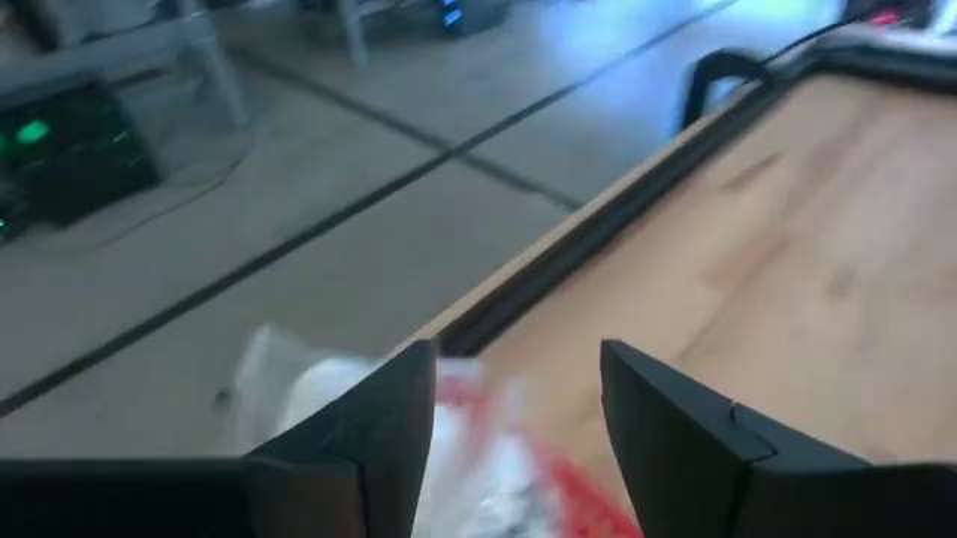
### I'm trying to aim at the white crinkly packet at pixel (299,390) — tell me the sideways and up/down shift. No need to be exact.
Left by 0.08 meters and down by 0.05 meters

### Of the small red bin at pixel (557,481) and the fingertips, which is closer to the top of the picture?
The fingertips

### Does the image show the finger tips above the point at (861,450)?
Yes

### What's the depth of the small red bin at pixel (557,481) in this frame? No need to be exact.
0.20 meters

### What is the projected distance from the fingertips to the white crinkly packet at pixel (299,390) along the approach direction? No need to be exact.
0.06 meters

